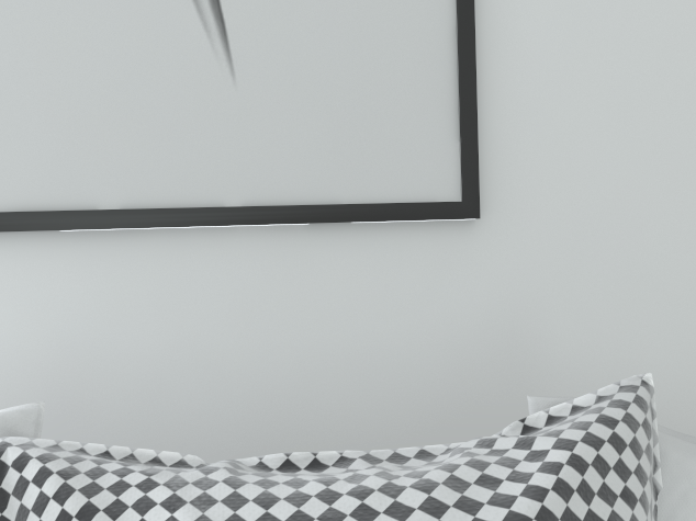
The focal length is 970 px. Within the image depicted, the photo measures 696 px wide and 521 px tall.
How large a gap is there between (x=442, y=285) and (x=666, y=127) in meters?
0.34

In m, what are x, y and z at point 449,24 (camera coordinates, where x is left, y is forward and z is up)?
(-0.11, 1.09, 0.26)

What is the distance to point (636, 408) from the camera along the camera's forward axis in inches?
28.6

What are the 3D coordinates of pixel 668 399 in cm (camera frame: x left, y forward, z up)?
(-39, 116, -17)

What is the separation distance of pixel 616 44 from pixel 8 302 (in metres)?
0.73

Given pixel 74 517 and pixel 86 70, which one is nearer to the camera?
pixel 74 517

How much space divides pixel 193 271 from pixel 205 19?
26 cm

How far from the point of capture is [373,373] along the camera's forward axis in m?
1.08

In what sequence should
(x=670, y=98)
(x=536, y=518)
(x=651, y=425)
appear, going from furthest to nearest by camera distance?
(x=670, y=98), (x=651, y=425), (x=536, y=518)

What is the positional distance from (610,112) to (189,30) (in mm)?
488

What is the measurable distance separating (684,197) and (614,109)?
14 cm

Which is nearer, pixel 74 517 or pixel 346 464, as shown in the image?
pixel 74 517

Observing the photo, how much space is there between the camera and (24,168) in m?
0.99

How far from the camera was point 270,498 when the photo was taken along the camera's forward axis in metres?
0.64

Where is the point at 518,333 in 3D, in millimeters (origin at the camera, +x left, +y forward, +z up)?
(-198, 1117, -85)

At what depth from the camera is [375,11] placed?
1.07 metres

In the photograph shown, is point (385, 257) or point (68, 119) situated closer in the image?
point (68, 119)

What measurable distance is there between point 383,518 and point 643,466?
0.21m

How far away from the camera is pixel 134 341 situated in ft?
3.37

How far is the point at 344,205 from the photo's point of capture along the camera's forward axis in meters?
1.06

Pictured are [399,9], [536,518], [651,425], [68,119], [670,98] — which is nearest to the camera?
[536,518]

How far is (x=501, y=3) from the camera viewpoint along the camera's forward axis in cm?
111

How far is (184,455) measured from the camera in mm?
734
